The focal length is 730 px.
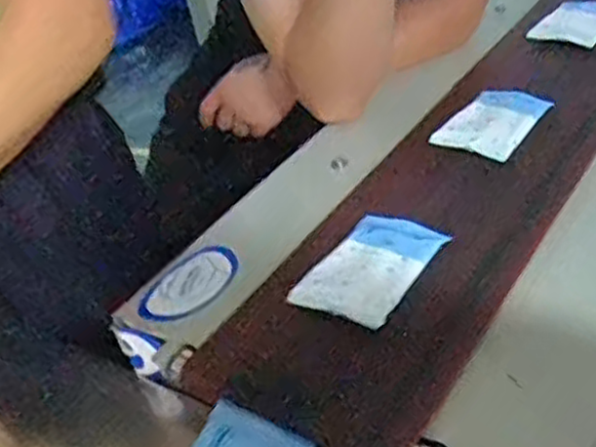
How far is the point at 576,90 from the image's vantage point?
1.00 metres

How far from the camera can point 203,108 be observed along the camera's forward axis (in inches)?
37.18

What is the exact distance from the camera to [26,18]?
569 millimetres

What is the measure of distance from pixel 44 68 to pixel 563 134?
765 mm

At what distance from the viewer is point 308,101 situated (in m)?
0.81

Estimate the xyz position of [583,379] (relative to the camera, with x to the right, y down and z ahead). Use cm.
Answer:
(21.9, 11.9, 52.9)

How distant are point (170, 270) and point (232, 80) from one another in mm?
308

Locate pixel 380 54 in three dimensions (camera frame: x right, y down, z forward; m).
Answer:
(0.086, -0.169, 0.752)

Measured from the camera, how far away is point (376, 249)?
2.053 feet

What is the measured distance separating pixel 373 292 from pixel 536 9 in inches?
26.57

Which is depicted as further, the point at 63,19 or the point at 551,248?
the point at 551,248

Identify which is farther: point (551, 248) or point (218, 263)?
point (551, 248)

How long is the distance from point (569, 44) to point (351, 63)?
34.1 centimetres

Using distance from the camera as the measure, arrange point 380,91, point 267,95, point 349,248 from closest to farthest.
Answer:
point 349,248 → point 380,91 → point 267,95

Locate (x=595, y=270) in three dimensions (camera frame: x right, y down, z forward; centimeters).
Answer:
(51.5, 7.9, 120.5)

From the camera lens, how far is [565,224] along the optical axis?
119.0 centimetres

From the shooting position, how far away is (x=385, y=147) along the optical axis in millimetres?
776

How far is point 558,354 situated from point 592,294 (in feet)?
2.46

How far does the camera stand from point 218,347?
606 millimetres

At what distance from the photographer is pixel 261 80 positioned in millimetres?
888

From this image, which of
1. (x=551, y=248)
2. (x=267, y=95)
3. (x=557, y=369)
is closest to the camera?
(x=557, y=369)

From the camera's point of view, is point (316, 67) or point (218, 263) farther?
point (316, 67)

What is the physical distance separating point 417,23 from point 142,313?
1.745 ft
